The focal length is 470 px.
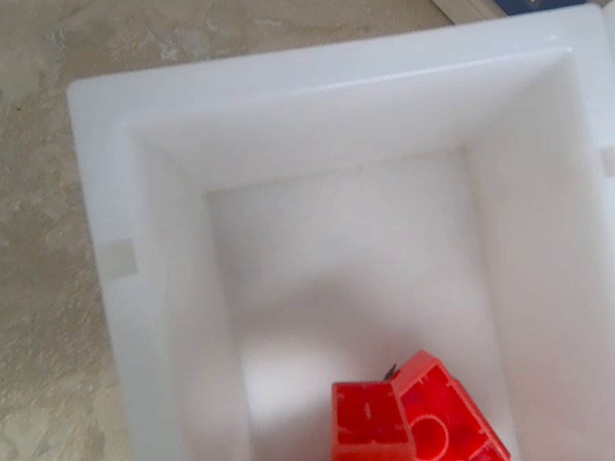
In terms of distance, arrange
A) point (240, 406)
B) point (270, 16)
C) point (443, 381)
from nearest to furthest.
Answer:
point (443, 381) → point (240, 406) → point (270, 16)

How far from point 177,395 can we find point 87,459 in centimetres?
9.9

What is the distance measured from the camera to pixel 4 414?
178 mm

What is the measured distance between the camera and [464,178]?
0.582 feet

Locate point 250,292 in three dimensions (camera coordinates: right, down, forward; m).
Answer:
(-0.019, 0.022, 0.177)

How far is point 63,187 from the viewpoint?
0.610 feet

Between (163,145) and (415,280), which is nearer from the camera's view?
(163,145)

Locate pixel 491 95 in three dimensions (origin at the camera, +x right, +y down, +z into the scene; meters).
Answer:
(0.050, -0.034, 0.125)

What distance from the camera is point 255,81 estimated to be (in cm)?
10.6

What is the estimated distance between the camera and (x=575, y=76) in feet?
0.345

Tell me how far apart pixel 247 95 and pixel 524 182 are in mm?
83

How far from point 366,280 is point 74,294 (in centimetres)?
10.3

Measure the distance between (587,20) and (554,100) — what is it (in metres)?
0.018

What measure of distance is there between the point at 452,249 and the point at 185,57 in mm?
119

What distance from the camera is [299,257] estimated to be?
0.583ft

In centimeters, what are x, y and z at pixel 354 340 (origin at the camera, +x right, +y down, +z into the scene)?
(1.8, 3.9, 17.4)

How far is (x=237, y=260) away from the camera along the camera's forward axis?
0.583 feet

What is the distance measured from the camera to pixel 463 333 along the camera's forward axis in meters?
0.173

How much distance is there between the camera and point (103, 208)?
4.11 inches

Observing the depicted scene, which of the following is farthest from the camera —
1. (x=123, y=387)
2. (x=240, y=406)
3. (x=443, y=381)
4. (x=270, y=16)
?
(x=270, y=16)

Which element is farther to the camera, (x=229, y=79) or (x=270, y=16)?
(x=270, y=16)

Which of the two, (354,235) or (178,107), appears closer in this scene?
(178,107)
